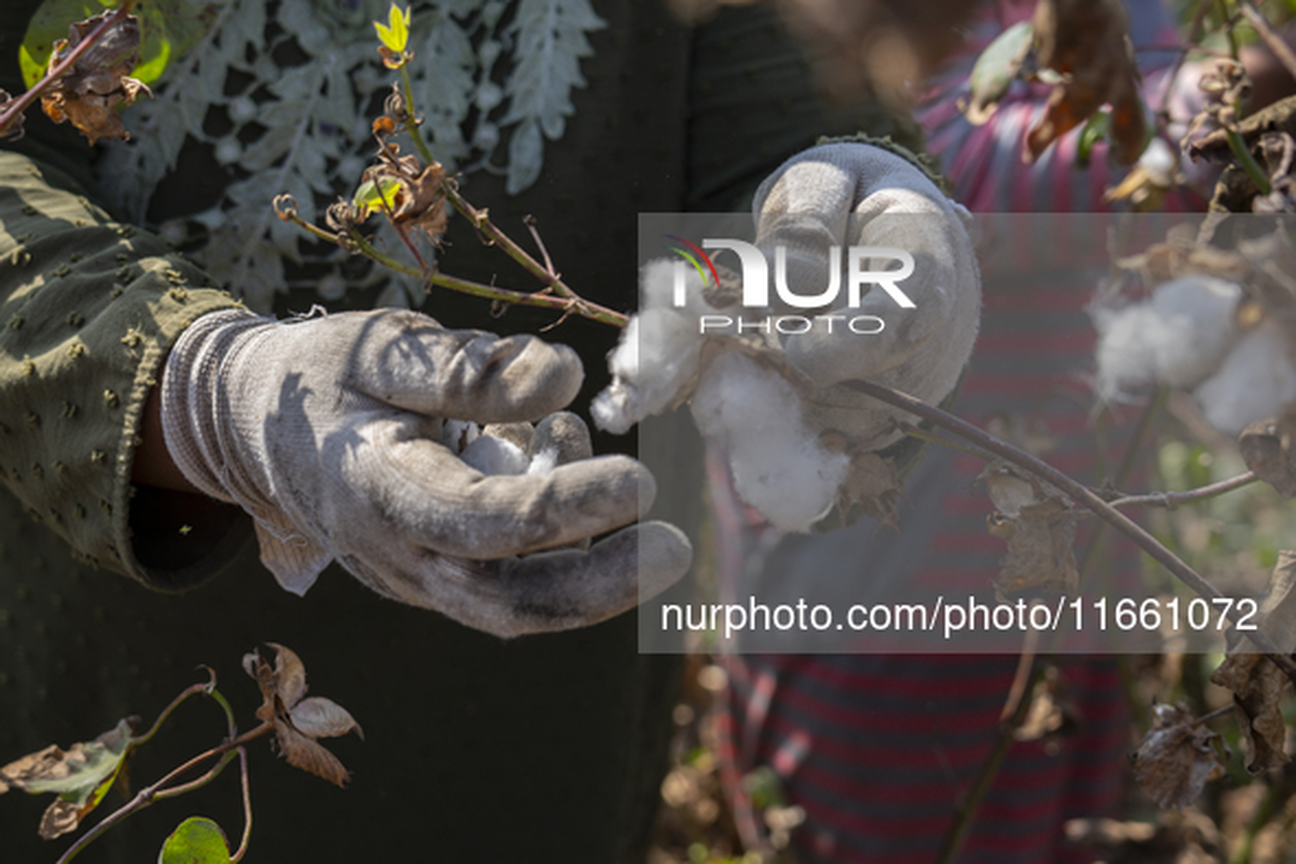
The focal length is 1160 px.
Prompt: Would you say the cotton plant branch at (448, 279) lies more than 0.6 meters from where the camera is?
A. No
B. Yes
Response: A.

